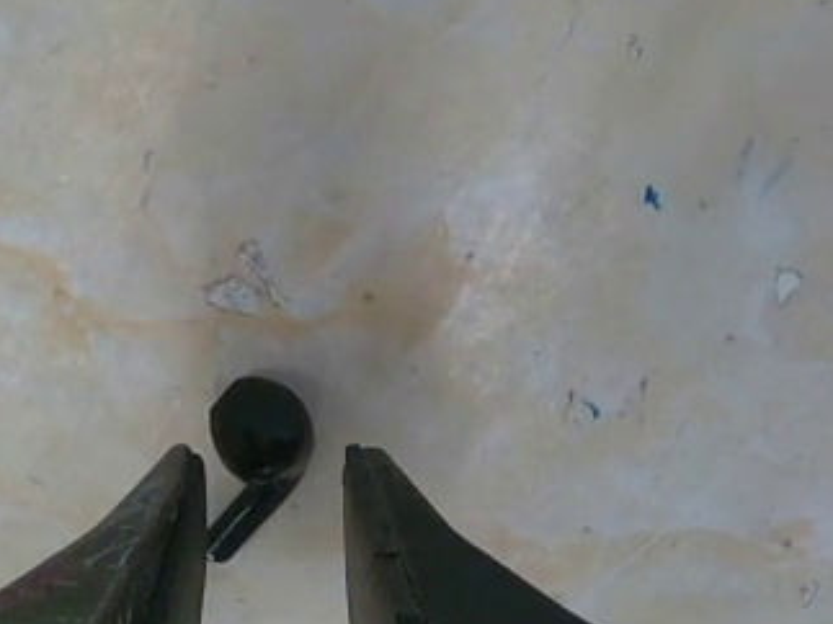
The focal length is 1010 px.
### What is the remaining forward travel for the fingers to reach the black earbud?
About 0.009 metres

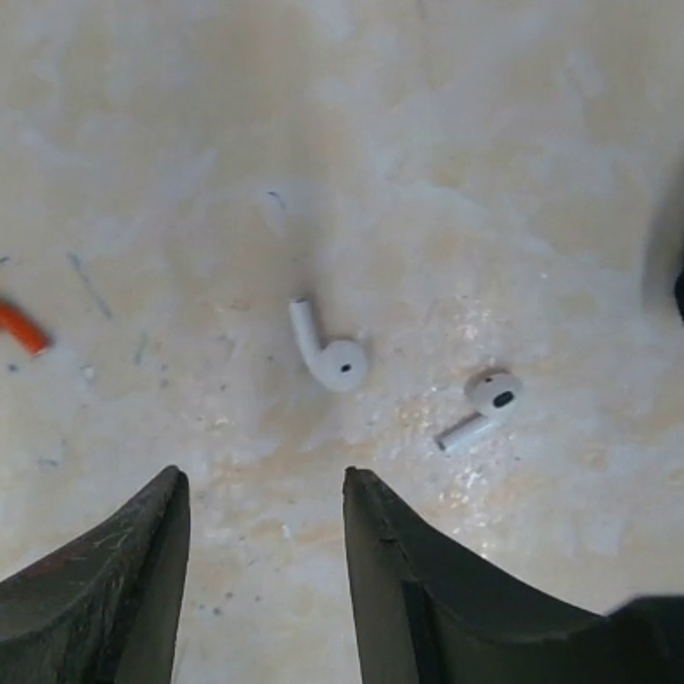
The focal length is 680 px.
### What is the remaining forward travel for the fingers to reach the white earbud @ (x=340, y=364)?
About 0.063 metres

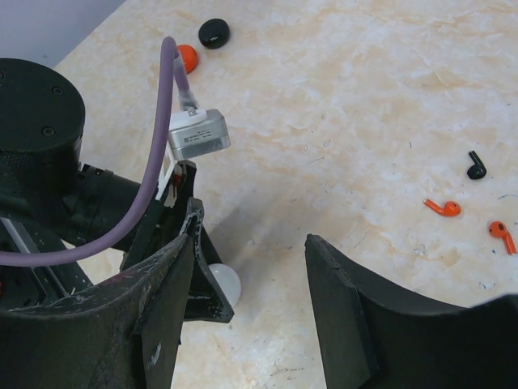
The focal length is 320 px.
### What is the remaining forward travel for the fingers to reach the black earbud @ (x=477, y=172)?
About 0.138 metres

